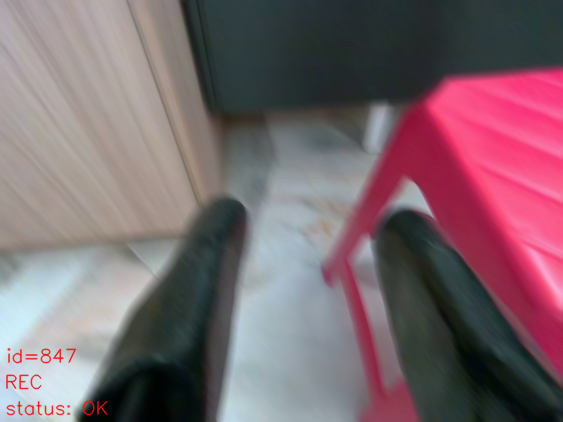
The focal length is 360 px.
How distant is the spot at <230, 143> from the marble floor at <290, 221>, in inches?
11.4 inches.
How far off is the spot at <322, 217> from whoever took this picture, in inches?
30.9 inches.
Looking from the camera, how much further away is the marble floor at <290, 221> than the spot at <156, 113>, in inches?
13.6 inches.
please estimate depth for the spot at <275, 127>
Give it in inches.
37.8 inches.
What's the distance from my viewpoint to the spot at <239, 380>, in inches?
23.3 inches.
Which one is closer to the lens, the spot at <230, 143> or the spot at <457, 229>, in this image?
The spot at <457, 229>.
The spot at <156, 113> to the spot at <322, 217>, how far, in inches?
17.5 inches.
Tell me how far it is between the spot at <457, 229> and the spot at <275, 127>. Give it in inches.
29.5 inches.
